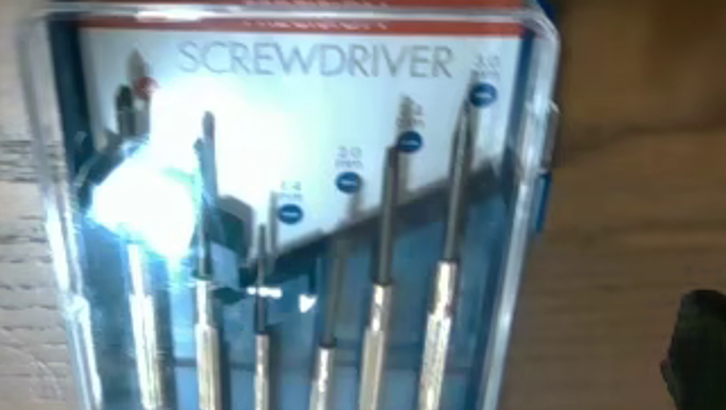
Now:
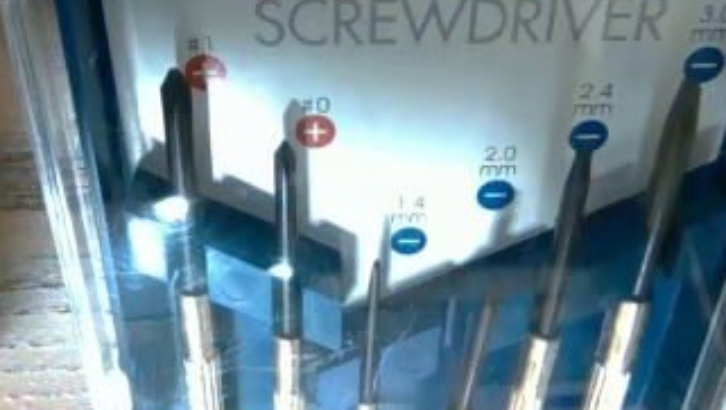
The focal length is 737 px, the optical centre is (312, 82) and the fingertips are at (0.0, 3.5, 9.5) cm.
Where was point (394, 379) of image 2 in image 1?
[279, 314]
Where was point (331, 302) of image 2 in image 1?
[231, 253]
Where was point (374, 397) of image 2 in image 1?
[265, 328]
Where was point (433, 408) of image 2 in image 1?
[309, 339]
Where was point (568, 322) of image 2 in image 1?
[396, 274]
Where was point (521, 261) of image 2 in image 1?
[364, 229]
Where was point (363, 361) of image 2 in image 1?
[257, 298]
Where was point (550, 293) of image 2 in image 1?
[382, 250]
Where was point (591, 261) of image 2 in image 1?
[407, 229]
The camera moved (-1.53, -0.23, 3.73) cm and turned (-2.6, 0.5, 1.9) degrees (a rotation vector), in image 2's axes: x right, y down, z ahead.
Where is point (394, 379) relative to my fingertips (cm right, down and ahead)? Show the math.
Match in image 1: (279, 314)
Lens distortion: small
Corrected for the turn = (279, 314) rotated by (2.6, -0.5, -1.9) degrees = (280, 279)
Parallax in x = 280 - 394 = -114 px
Pixels from centre = 280 - 312 = -32 px
Depth = (focal length * move right - pixels from centre * move ahead) / parallax = (737 * (-1.53) - (-32) * 3.73) / (-114) = (-1127.61 - (-119.36)) / (-114) = -1008.25 / (-114) = 8.8 cm
Right of the camera = (x - centre x) * depth / focal length = (394 - 312) * 8.8 / 737 = 1.0 cm
Down from the camera = (y - centre y) * depth / focal length = (379 - 82) * 8.8 / 737 = 3.5 cm
Offset = (right, down, depth) - fingertips = (1.0, 3.5, 8.8) - (0.0, 3.5, 9.5) = (1.0, 0.0, -0.7) cm
Is that point where the fingertips would close? yes
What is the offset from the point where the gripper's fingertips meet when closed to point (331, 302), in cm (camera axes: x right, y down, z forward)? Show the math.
Match in image 1: (231, 253)
Lens distortion: small
Corrected for the turn = (231, 253) rotated by (2.6, -0.5, -1.9) degrees = (230, 221)
Parallax in x = 230 - 331 = -101 px
Pixels from centre = 230 - 312 = -82 px
Depth = (focal length * move right - pixels from centre * move ahead) / parallax = (737 * (-1.53) - (-82) * 3.73) / (-101) = (-1127.61 - (-305.86)) / (-101) = -821.75 / (-101) = 8.1 cm
Right of the camera = (x - centre x) * depth / focal length = (331 - 312) * 8.1 / 737 = 0.2 cm
Down from the camera = (y - centre y) * depth / focal length = (302 - 82) * 8.1 / 737 = 2.4 cm
Offset = (right, down, depth) - fingertips = (0.2, 2.4, 8.1) - (0.0, 3.5, 9.5) = (0.2, -1.1, -1.4) cm
Is that point where the fingertips would close? maybe
